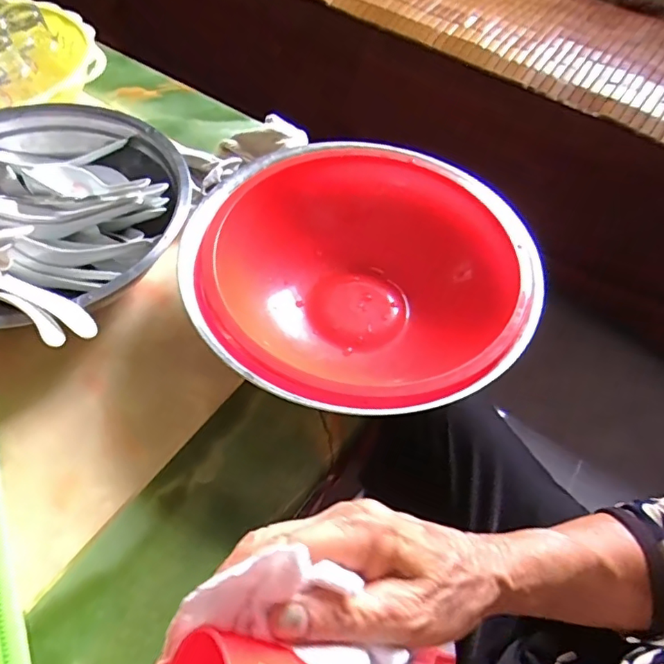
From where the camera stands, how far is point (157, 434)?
0.404 metres

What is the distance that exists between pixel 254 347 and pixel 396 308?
16.3 centimetres

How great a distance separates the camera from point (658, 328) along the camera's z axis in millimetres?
990

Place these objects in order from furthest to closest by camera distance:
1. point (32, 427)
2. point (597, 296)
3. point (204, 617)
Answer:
point (597, 296)
point (32, 427)
point (204, 617)

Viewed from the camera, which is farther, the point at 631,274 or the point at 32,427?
the point at 631,274

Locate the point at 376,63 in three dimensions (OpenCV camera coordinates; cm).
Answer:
(8.4, -50.5, 100.2)

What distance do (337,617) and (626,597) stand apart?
0.599 ft

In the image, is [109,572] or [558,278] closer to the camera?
[109,572]

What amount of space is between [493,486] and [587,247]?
0.649 meters

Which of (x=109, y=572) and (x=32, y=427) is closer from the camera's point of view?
(x=109, y=572)

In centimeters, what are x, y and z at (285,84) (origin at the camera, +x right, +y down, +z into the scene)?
(-10.5, -56.3, 121.0)

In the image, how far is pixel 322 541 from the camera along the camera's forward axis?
0.732 ft

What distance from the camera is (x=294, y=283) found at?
486 mm

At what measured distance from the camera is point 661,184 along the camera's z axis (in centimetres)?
81.7

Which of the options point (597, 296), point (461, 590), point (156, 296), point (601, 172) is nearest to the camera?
point (461, 590)

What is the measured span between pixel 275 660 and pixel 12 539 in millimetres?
253

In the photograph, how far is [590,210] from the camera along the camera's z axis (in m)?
0.910

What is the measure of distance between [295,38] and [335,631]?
1.112 m

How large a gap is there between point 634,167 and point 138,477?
836 millimetres

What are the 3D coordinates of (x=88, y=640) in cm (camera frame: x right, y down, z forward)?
(-15.0, 18.9, 32.7)

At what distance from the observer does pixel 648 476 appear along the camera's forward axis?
0.950 m

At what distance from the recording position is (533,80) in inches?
33.33

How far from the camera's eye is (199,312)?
15.16 inches
